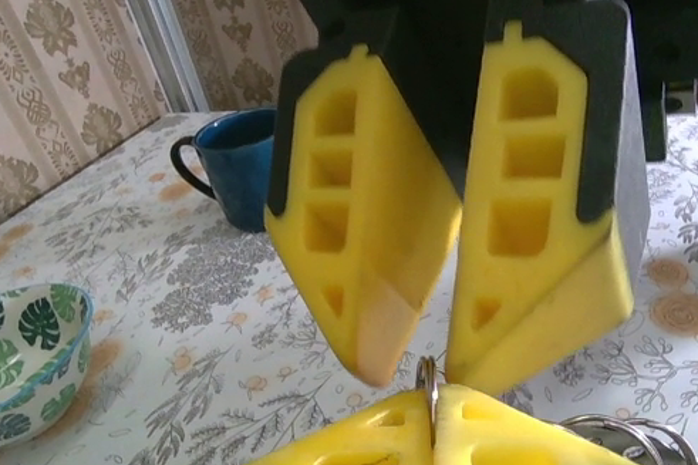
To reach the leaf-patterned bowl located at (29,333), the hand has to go left.
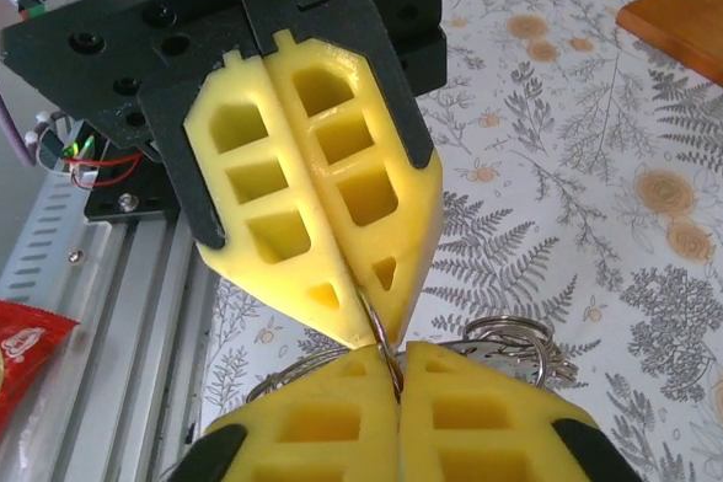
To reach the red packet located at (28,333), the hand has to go left.
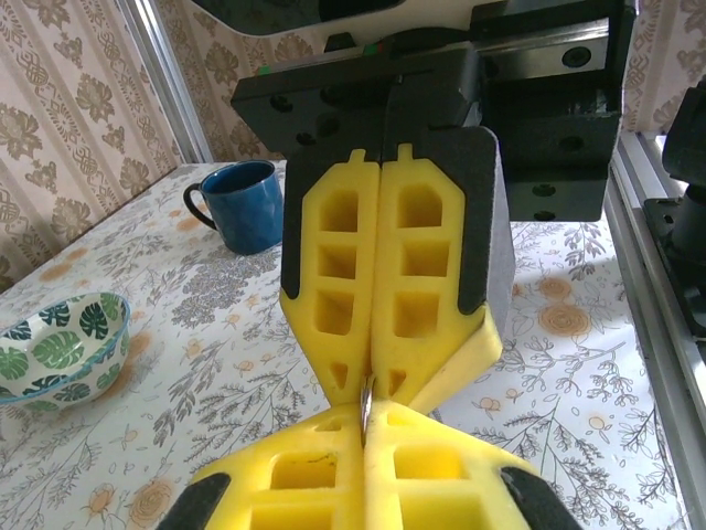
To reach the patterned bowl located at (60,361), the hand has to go left.
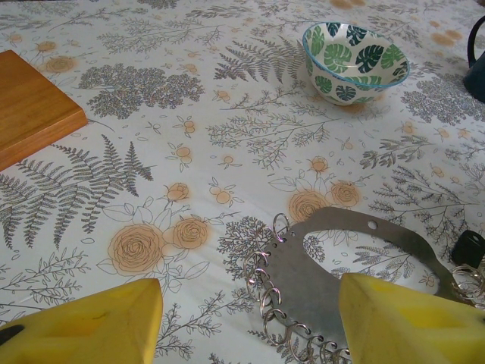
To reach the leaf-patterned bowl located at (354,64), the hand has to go right.
